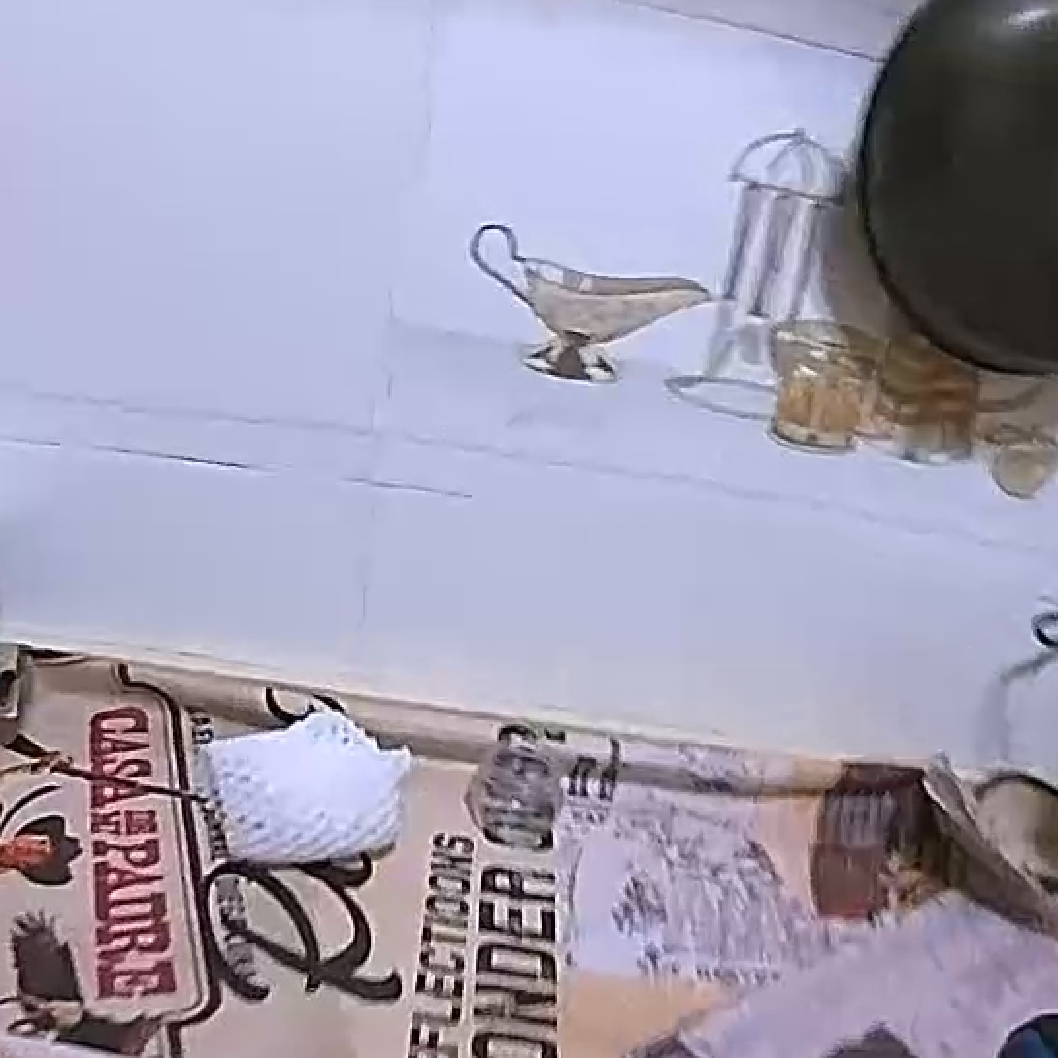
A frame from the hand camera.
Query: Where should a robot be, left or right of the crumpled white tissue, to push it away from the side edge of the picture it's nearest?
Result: left
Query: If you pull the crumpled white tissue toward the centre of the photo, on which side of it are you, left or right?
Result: right
